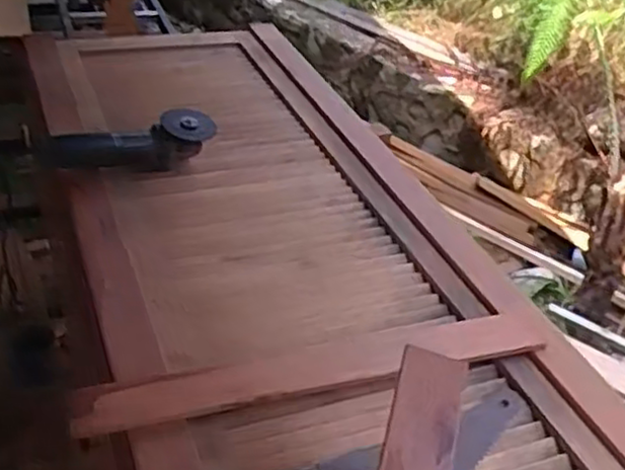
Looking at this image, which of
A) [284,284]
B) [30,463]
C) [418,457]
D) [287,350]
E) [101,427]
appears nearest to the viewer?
[418,457]

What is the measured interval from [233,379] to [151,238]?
34.1 cm

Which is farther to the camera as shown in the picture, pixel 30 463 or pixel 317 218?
pixel 30 463

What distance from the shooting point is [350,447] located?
86.9 centimetres

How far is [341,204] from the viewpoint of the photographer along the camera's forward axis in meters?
1.283

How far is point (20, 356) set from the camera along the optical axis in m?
1.750

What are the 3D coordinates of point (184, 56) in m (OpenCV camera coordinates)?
(-0.297, -0.416, 1.727)

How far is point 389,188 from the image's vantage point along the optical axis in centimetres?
132.1

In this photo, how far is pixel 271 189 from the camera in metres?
1.307

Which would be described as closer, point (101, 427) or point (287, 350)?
point (101, 427)

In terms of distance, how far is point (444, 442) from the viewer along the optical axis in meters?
0.681

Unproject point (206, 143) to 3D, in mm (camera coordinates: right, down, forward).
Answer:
(-191, -164, 1330)

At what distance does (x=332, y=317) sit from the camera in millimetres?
1046

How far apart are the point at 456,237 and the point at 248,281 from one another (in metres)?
0.373

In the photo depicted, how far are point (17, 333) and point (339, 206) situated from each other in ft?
3.072

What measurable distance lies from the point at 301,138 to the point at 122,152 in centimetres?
36.4

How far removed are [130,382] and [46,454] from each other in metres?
0.905

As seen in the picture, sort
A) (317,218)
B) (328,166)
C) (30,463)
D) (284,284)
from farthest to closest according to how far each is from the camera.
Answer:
(30,463), (328,166), (317,218), (284,284)

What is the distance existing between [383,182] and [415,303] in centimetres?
31.9

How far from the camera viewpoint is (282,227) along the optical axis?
48.10 inches

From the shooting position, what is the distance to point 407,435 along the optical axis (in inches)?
26.65

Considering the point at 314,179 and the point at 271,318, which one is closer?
the point at 271,318

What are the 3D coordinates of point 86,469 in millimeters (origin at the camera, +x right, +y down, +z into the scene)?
(-492, 511, 1619)
